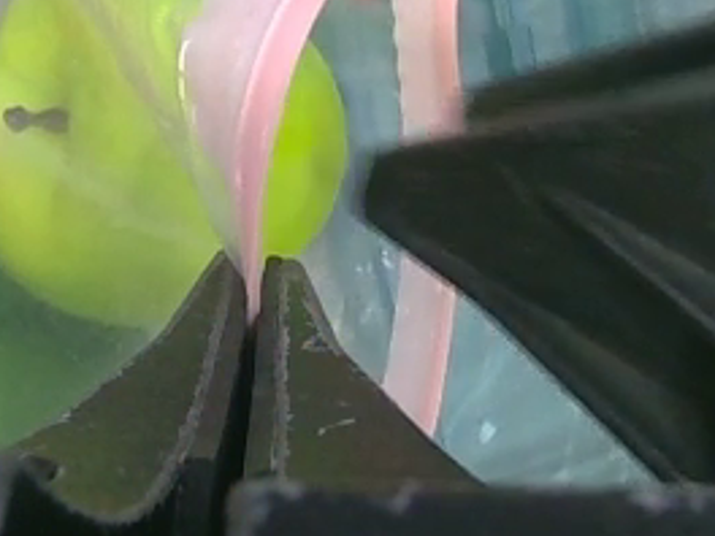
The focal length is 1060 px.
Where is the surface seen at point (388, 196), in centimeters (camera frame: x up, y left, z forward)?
(1.2, -0.5, 18.1)

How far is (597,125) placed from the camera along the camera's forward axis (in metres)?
0.16

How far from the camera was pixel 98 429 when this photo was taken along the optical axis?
0.09 m

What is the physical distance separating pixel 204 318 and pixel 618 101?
0.08 meters

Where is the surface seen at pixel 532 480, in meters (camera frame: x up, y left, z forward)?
(-0.085, -0.071, 0.446)

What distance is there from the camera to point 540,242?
0.17 metres

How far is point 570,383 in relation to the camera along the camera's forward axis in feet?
0.56

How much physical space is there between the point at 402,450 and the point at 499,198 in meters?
0.09

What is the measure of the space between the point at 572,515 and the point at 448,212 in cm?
14.4

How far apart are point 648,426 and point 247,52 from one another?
3.30 inches

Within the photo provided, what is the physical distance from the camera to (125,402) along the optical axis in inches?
3.63

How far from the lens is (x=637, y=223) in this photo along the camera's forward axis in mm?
162

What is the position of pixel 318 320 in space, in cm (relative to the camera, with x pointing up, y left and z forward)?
(-0.6, 0.4, 11.7)

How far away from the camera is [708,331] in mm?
160

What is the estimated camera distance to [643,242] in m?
0.16

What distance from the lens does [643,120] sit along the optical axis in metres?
0.15

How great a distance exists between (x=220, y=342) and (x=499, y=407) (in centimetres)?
33.6
